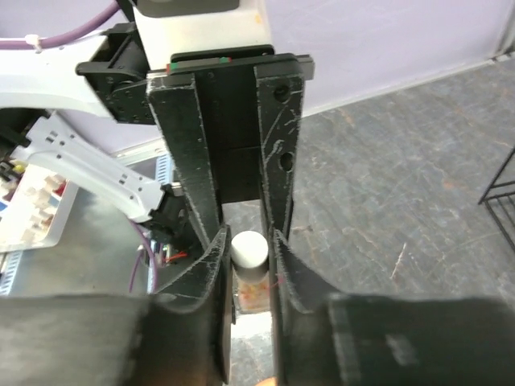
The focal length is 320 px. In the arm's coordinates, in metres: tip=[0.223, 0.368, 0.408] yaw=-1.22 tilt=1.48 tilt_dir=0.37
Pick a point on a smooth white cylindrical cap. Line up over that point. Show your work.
Smooth white cylindrical cap: pixel (249, 245)
Where the gripper would land: (317, 357)
Offset right in the image ≈ 0.004 m
Offset up in the image ≈ -0.014 m (measured parallel to the ground, though from here the point appears above the landing spot)
Image right, in the arm's axes = (cos(yaw), sin(yaw)) = (cos(-1.22), sin(-1.22)) = (0.344, -0.939)
Image up, in the arm's axes = (-sin(yaw), cos(yaw)) = (0.939, 0.344)
Move = offset right * image right + offset up * image up = 0.004 * (0.344, -0.939) + (-0.014) * (0.939, 0.344) = (-0.012, -0.009) m
Target = tip + move = (0.223, 0.368) + (-0.012, -0.009) = (0.211, 0.359) m
Length of the move = sqrt((-0.012)^2 + (-0.009)^2) = 0.015 m
Lined up to begin with (within 0.02 m)? 0.015 < 0.02, so yes
